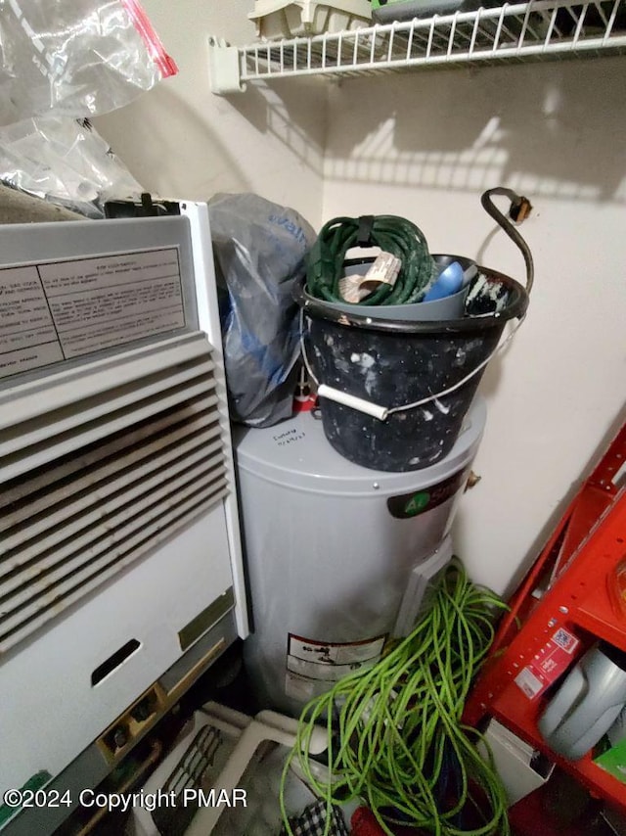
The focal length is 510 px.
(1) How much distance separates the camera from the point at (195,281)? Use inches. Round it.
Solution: 27 in.
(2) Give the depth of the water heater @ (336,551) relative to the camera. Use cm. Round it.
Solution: 89 cm.
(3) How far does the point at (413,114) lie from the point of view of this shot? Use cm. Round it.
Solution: 111 cm.
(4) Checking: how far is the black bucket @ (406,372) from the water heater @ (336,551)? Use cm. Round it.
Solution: 35 cm.
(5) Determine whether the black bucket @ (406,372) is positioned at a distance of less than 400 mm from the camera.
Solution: No.
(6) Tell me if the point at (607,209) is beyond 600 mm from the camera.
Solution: Yes.
